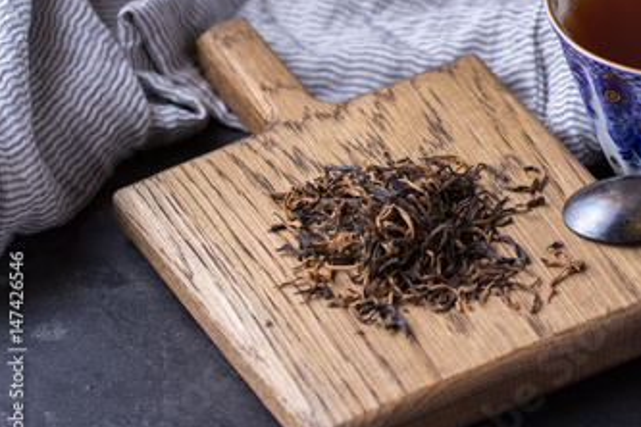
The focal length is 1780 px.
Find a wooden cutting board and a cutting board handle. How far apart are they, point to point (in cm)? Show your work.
Wooden cutting board: pixel (339, 351), depth ~ 55.8 cm
Cutting board handle: pixel (251, 75), depth ~ 66.7 cm
Gap across the image ~ 10.0 cm
Depth gap = 66.7 - 55.8 = 10.9 cm
Straight-line distance = sqrt(gap across the image**2 + depth gap**2) = sqrt(10.0**2 + 10.9**2) = 14.8 cm
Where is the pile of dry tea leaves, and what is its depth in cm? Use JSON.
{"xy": [410, 237], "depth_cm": 57.8}
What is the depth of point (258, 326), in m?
0.569
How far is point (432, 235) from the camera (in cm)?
57.9
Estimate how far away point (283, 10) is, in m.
0.734
